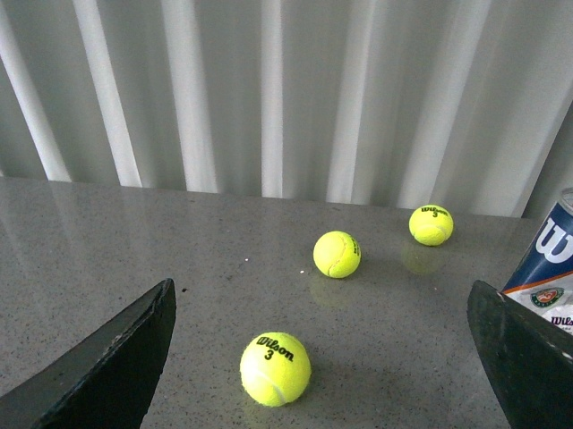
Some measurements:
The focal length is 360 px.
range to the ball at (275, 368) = 0.33 meters
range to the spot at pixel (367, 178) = 0.68 meters
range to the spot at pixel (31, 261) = 0.52 meters
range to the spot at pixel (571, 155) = 0.64 meters
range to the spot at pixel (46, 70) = 0.63 meters
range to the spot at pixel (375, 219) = 0.67 meters
